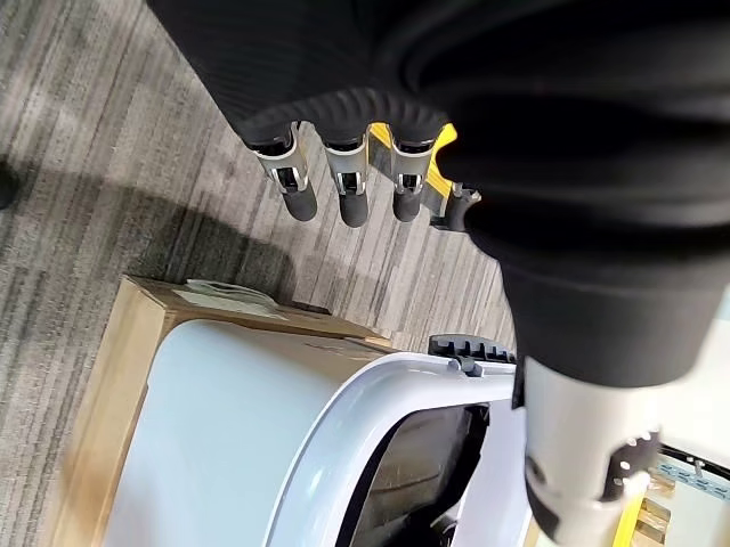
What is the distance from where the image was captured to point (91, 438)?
1.264 ft

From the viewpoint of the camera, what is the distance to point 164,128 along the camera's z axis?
45.7 centimetres

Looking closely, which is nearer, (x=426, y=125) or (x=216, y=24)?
(x=216, y=24)

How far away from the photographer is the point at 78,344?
43.6cm

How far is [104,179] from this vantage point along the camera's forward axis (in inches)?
16.77

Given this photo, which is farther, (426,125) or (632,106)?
(426,125)

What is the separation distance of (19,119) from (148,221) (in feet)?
0.502

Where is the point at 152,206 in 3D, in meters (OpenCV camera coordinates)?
(-0.287, -0.114, 0.464)

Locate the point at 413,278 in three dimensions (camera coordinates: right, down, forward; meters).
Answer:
(0.100, -0.041, 0.898)

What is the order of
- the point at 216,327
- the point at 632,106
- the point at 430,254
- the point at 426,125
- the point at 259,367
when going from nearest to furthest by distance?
1. the point at 632,106
2. the point at 426,125
3. the point at 259,367
4. the point at 216,327
5. the point at 430,254

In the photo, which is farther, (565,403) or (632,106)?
(565,403)

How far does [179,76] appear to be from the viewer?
45.9 centimetres

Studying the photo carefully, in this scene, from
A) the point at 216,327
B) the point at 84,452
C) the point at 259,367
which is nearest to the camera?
the point at 259,367

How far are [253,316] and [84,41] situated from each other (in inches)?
14.02

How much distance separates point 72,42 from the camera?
38.4 centimetres

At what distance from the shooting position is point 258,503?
199 millimetres

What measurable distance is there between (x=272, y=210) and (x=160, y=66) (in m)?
0.224

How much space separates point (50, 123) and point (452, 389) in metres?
0.500

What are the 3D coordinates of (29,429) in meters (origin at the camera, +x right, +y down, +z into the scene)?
(-0.405, 0.158, 0.417)

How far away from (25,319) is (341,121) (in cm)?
49.6

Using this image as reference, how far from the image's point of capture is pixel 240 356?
26.0 cm

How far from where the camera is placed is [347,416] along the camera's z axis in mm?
138

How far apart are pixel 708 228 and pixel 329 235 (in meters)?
0.651
